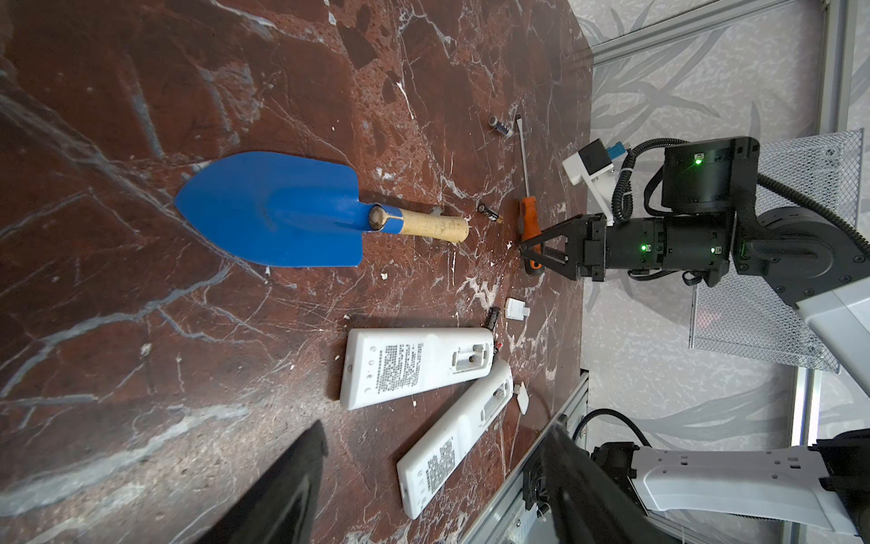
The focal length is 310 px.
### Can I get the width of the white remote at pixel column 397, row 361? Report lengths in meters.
Roughly 0.048 m.

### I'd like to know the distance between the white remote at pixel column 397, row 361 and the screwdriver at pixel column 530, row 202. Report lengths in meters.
Roughly 0.291 m.

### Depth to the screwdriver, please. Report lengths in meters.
Roughly 0.418 m.

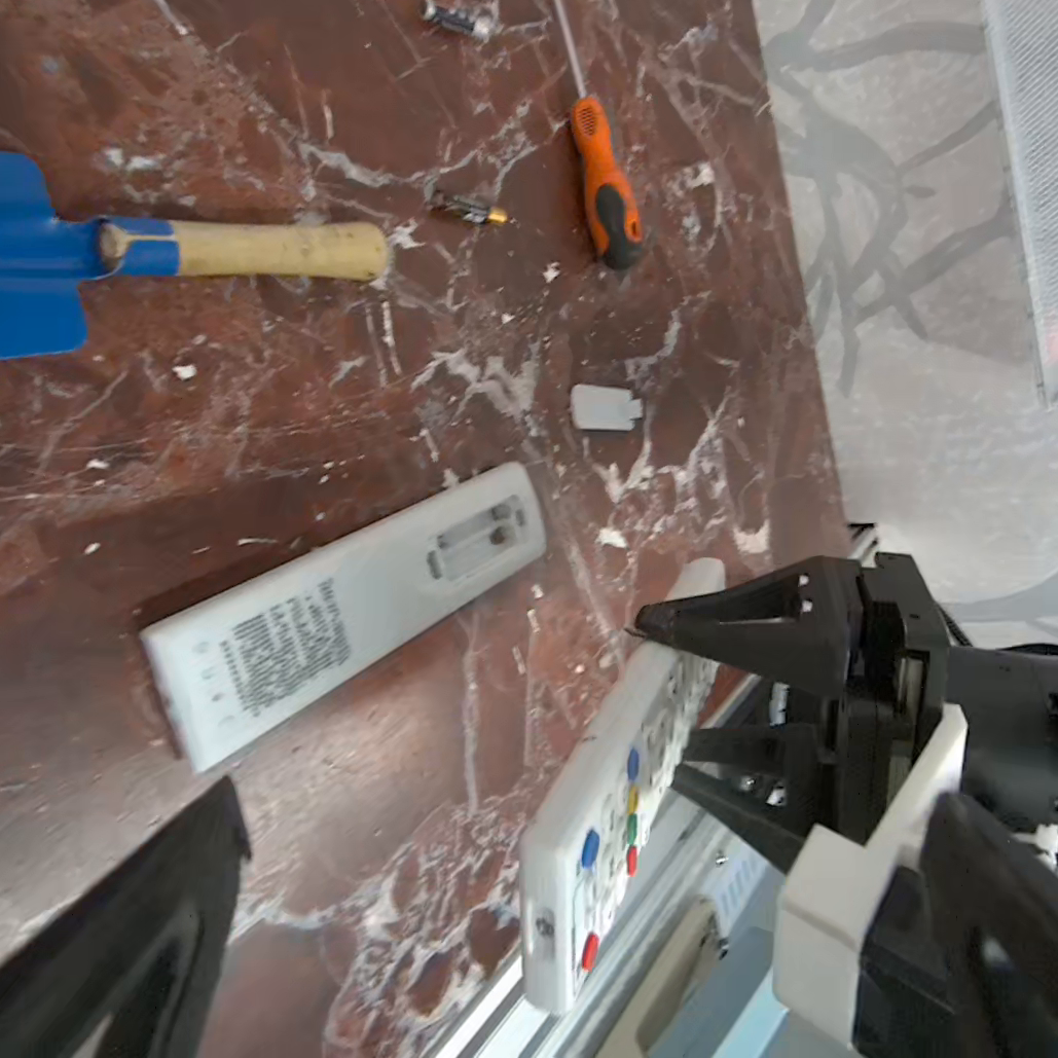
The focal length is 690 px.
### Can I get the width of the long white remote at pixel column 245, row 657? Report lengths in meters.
Roughly 0.048 m.

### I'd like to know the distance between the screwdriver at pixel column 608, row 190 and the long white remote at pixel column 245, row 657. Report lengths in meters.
Roughly 0.319 m.

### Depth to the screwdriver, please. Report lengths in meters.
Roughly 0.434 m.

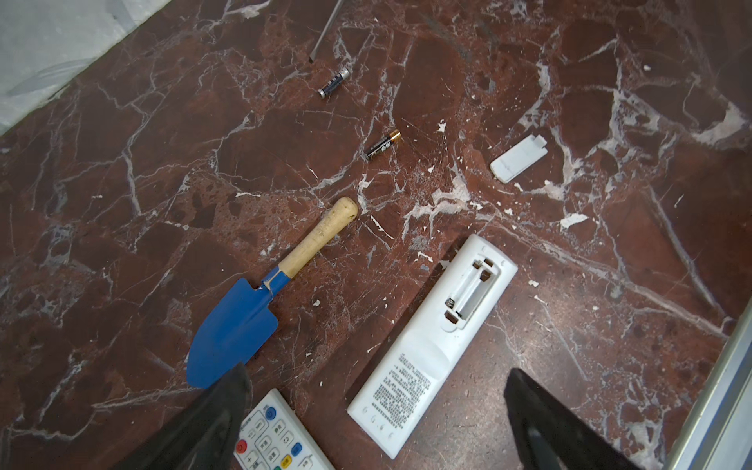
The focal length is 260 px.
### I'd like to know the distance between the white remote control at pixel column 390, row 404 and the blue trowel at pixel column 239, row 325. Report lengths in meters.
Roughly 0.147 m.

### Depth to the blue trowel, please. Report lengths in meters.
Roughly 0.238 m.

